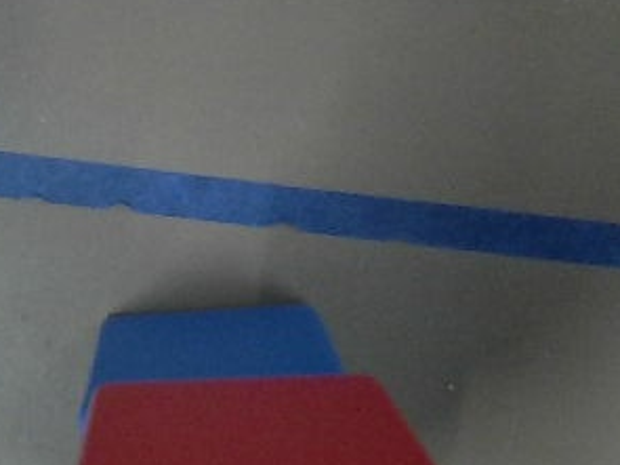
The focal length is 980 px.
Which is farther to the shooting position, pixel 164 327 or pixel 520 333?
pixel 520 333

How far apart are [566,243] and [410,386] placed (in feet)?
0.152

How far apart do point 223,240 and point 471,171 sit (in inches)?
2.17

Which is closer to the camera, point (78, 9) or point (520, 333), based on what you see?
point (78, 9)

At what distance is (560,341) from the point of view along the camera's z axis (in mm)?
230

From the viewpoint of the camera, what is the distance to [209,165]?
8.23 inches

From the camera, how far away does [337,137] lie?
0.694ft

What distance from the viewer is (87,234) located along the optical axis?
20.9 cm

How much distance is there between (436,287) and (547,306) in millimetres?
26

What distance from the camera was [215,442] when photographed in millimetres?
143

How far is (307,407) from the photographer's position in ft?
0.520

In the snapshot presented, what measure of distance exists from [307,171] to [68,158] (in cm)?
5.1

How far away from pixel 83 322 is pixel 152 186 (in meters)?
0.035

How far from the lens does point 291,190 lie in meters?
0.212

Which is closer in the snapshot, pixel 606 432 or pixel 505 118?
pixel 505 118

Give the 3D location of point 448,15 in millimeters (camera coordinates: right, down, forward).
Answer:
(28, -44, 208)

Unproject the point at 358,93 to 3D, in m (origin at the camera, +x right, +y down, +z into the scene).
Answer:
(0.010, -0.029, 0.210)

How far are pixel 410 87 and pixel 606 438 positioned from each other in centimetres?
9.6

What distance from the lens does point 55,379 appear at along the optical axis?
21.6 centimetres

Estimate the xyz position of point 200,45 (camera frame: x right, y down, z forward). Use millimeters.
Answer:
(-23, -39, 203)

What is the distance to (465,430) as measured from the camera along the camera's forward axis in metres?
0.233
